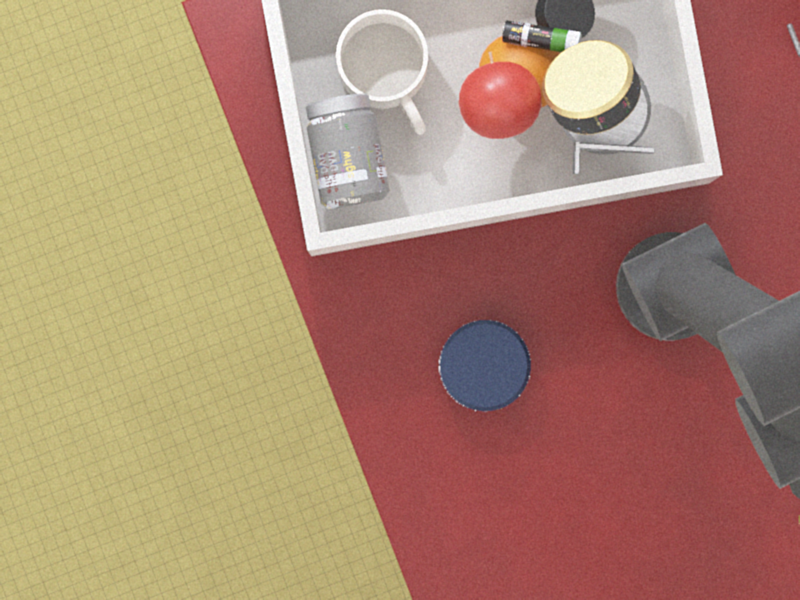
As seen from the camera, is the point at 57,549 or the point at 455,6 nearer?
the point at 455,6

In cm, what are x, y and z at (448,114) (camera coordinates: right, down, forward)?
(4.6, -17.4, 298.4)

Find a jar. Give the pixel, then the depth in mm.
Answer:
[346,151], 2856 mm

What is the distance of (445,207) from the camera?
2.982m

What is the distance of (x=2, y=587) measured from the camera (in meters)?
3.875

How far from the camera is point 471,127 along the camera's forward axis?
2869mm

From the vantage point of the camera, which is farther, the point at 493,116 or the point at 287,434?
the point at 287,434

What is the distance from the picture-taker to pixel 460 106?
2.869 metres

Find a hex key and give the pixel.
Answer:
(605,147)

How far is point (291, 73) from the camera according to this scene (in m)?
2.916

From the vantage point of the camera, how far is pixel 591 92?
111.88 inches

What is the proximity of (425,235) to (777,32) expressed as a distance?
38.2cm

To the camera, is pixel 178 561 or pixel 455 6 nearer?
pixel 455 6

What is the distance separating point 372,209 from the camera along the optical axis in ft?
9.783

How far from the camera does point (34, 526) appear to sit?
12.720 feet

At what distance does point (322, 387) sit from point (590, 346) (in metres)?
0.943

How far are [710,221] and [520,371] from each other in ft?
0.759

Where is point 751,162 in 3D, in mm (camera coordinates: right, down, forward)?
(330, -129, 2986)

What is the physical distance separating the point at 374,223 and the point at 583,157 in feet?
0.779
